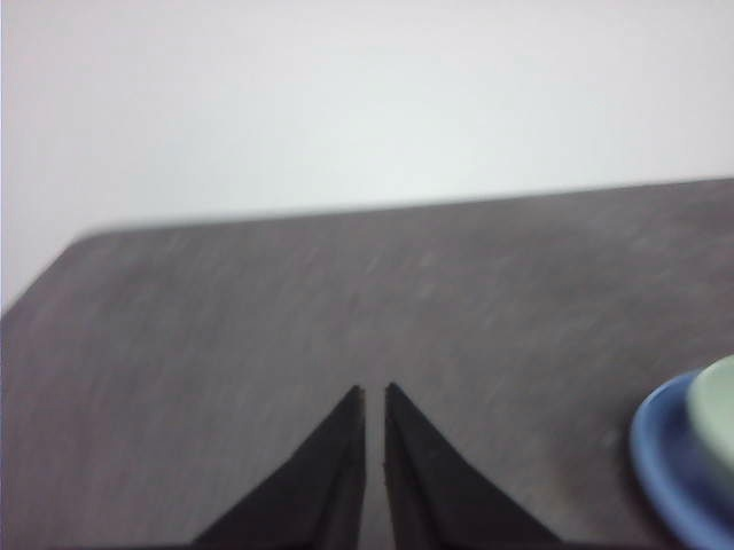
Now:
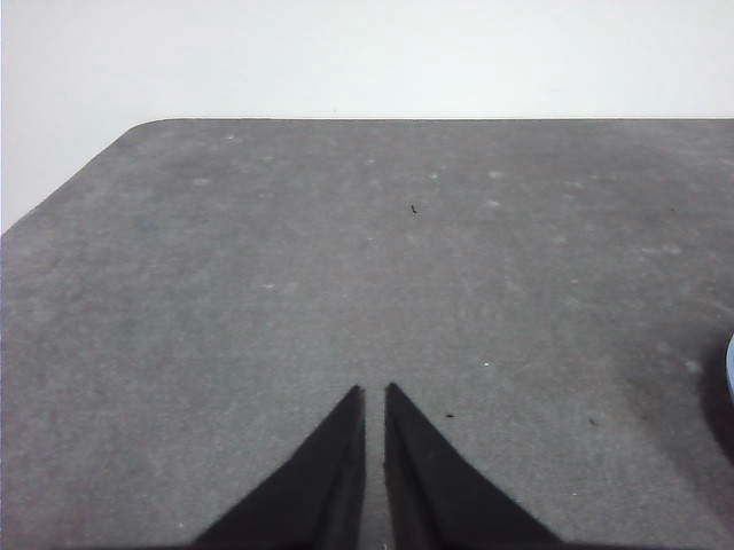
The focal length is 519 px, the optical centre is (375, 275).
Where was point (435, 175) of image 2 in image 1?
[371, 266]
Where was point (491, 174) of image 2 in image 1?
[423, 261]
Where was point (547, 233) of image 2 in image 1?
[476, 315]
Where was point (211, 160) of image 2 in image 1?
[154, 268]
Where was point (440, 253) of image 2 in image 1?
[380, 346]
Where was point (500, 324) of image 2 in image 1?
[438, 414]
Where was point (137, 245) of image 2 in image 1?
[81, 367]
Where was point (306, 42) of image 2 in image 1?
[242, 149]
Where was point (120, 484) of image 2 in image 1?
out of view
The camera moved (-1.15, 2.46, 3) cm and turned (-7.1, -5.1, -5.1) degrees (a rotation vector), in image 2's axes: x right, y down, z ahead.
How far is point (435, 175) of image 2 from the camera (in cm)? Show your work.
Match in image 1: (371, 266)
Lens distortion: small
Without the rotation = (371, 266) rotated by (7.1, 5.1, 5.1) degrees = (421, 203)
Shift in y = 203 − 175 = 28 px
Pixels from centre = 203 − 275 = -72 px
Depth = (focal length × move down − pixels from centre × move ahead) / shift = (519 × 2.46 − (-72) × 3) / 28 = (1276.74 − (-216)) / 28 = 1492.74 / 28 = 53.3 cm
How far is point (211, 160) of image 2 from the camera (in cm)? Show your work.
Match in image 1: (154, 268)
Lens distortion: small
Without the rotation = (154, 268) rotated by (7.1, 5.1, 5.1) degrees = (209, 187)
Shift in y = 187 − 160 = 27 px
Pixels from centre = 187 − 275 = -88 px
Depth = (focal length × move down − pixels from centre × move ahead) / shift = (519 × 2.46 − (-88) × 3) / 27 = (1276.74 − (-264)) / 27 = 1540.74 / 27 = 57.1 cm
